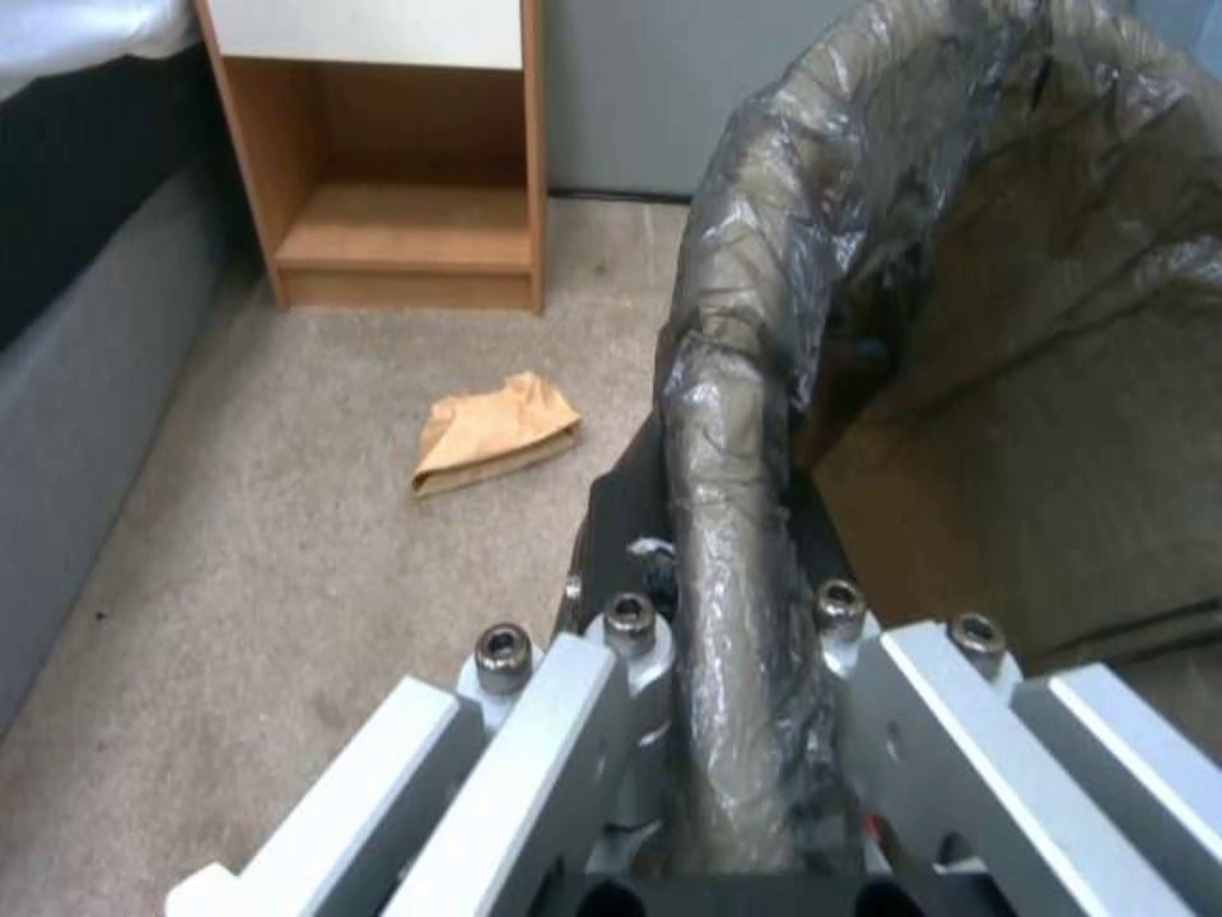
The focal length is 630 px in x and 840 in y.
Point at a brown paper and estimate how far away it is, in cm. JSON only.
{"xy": [477, 437], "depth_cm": 70.9}
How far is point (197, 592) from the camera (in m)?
0.629
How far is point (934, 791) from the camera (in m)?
0.082
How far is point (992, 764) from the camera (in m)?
0.074
